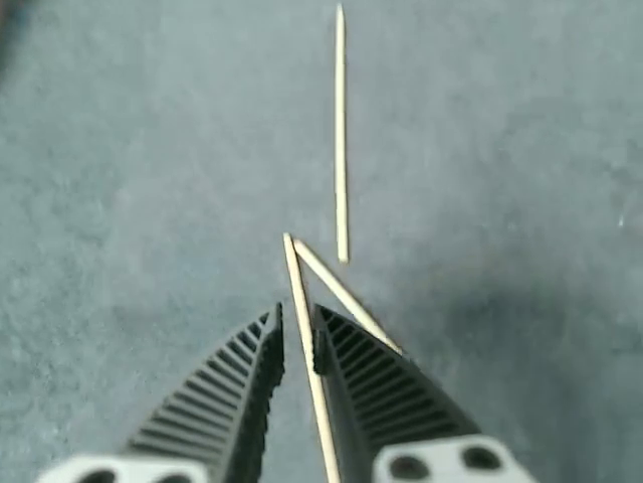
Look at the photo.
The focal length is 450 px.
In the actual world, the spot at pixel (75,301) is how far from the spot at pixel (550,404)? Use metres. About 0.27 metres
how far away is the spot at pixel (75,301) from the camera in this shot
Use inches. About 11 inches
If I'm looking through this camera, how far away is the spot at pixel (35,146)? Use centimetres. About 33 centimetres
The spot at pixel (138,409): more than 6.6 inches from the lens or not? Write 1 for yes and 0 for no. 1
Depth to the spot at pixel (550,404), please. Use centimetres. About 21 centimetres
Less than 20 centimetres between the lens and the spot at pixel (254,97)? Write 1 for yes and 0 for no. 0
